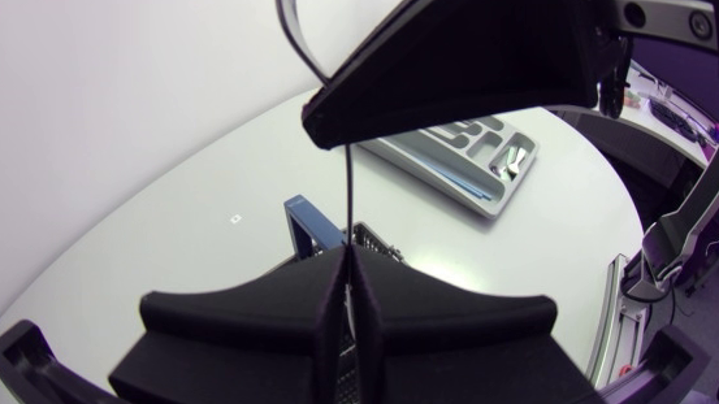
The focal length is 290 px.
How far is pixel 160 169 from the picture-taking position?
0.58 metres

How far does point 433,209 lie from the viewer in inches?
19.55

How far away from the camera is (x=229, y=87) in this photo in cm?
64.1

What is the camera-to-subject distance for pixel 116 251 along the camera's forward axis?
426mm

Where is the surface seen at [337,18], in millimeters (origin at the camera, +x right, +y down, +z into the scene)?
(-66, -580, 806)

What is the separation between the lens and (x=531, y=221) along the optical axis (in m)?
0.47

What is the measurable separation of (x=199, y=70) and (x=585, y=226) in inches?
34.72

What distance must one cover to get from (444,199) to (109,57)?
704 mm

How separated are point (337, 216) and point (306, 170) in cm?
13.6

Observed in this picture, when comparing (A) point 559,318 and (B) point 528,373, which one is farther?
(A) point 559,318

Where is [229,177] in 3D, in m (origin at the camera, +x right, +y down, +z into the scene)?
(-0.269, -0.047, 0.568)

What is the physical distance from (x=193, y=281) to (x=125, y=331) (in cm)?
15.6

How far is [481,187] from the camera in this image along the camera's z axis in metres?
0.52

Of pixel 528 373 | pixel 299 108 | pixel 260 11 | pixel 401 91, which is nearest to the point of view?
pixel 528 373

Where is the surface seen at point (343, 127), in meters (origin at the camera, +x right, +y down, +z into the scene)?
(-0.004, -0.020, 0.077)

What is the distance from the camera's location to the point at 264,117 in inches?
28.78

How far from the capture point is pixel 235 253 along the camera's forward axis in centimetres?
44.0

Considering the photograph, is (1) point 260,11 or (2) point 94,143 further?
(1) point 260,11

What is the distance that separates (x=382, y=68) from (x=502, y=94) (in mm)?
30

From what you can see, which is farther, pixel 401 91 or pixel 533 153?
pixel 533 153

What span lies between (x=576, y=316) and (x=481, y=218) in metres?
0.24

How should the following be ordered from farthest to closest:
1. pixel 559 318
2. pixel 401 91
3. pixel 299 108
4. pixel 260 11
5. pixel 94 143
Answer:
1. pixel 299 108
2. pixel 260 11
3. pixel 94 143
4. pixel 559 318
5. pixel 401 91

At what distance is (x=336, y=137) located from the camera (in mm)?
79
